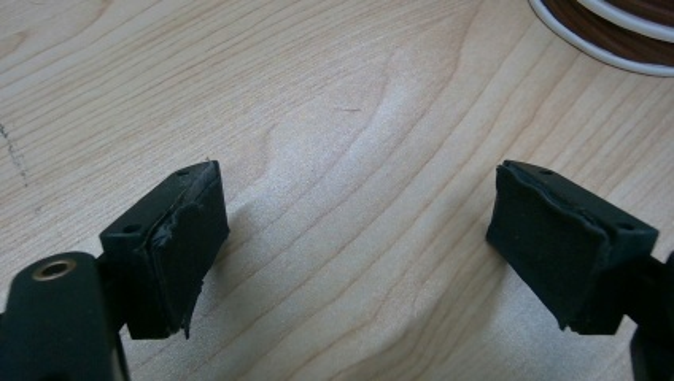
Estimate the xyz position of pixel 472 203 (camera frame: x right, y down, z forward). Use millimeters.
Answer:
(42, 4, 107)

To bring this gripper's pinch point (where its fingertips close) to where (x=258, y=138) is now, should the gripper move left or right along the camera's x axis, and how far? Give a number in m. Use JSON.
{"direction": "left", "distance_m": 0.031}

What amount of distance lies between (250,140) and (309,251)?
0.142 ft

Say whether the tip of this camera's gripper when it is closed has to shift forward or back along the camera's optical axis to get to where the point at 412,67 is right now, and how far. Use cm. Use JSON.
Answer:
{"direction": "forward", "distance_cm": 2.1}

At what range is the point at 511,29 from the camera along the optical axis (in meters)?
0.138

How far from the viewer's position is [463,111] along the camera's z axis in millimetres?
121

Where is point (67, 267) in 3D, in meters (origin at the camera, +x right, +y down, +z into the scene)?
(-0.048, 0.014, 0.061)

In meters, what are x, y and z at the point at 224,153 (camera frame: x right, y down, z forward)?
(-0.037, -0.012, 0.113)

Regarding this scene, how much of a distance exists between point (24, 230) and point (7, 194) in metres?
0.015

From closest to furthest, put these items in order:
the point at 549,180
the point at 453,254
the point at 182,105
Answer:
1. the point at 549,180
2. the point at 453,254
3. the point at 182,105

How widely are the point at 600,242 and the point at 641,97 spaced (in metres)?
0.099

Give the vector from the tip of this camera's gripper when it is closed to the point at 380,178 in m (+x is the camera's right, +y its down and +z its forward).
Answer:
(0.009, 0.001, 0.002)

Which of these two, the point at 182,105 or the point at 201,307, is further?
the point at 182,105

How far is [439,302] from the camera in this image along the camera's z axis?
94 millimetres

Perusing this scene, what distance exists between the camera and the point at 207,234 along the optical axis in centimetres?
8.2

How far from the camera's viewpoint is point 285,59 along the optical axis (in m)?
0.130

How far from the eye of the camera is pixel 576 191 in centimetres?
7.4

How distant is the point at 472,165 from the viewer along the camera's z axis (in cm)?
11.2

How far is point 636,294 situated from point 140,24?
0.175m

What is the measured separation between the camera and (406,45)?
13.4cm

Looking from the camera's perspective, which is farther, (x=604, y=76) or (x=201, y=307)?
(x=604, y=76)

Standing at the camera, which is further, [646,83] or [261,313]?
[646,83]

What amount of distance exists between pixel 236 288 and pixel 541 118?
115 millimetres

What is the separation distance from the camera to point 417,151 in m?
0.114

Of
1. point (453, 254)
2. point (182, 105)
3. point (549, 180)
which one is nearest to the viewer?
point (549, 180)

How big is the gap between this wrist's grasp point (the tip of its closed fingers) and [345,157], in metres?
0.008

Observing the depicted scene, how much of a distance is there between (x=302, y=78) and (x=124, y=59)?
0.224 ft
